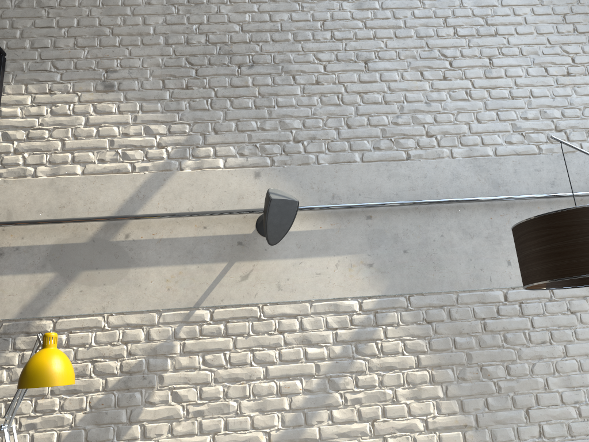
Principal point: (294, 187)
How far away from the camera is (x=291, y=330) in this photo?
2713 mm

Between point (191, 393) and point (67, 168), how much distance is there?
4.71ft

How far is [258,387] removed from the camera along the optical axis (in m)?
2.62

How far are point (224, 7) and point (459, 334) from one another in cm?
246

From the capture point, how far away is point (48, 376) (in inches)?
74.0

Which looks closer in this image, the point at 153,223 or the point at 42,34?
the point at 153,223

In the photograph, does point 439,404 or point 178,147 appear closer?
point 439,404

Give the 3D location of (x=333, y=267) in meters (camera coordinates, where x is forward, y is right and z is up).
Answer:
(2.83, 0.22, -0.44)

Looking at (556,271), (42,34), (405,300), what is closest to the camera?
(556,271)

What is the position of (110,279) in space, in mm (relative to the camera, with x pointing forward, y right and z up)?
(2746, -991, -496)

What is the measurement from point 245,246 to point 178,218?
0.41 m

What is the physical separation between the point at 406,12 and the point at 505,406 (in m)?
2.44

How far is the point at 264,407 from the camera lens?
2.59 metres

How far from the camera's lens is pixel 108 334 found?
2661 mm

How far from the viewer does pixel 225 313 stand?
8.93ft

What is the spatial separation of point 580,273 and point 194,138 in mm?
2097

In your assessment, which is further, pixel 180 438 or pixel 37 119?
pixel 37 119

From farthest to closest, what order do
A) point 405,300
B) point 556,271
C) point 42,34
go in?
point 42,34, point 405,300, point 556,271

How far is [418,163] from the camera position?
10.0 feet

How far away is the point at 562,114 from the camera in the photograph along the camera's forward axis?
320 cm

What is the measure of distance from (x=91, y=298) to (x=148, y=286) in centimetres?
30

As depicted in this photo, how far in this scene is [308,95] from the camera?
3.16 metres

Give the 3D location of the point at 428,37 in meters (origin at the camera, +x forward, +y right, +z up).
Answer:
(3.33, 0.88, 0.99)
